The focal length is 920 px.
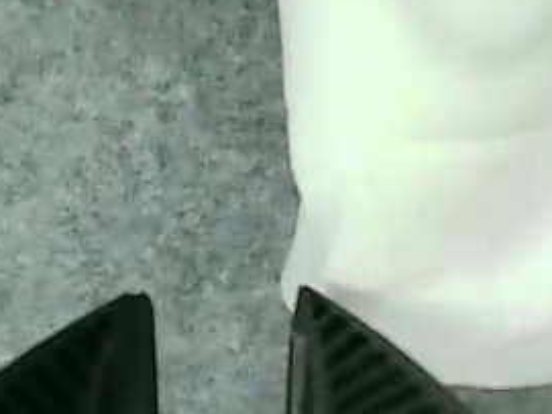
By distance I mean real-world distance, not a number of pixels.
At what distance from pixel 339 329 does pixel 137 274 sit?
0.068 metres

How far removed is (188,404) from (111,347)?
0.297 ft

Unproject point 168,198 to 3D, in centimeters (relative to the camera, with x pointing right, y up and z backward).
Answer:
(-2.0, 0.1, -16.9)

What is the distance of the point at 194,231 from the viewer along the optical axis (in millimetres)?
174

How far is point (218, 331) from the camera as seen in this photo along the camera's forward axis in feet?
0.628

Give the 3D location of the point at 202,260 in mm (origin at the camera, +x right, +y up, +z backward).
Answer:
(-14, -10, -179)

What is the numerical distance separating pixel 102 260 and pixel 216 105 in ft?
0.134

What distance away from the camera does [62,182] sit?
16.4 cm

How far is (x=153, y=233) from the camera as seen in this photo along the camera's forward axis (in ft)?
0.568

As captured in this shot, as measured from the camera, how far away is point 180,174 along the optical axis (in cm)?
16.6

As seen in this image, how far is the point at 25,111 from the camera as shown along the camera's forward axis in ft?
0.506

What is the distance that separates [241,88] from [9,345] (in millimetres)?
76

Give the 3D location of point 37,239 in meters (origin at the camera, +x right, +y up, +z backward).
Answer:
(-0.045, -0.006, -0.171)

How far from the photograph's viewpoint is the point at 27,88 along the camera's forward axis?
0.497 feet

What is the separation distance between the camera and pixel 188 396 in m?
0.203

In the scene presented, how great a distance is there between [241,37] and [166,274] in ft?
0.175

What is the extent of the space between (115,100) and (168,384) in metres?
0.072

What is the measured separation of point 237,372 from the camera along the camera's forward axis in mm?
200
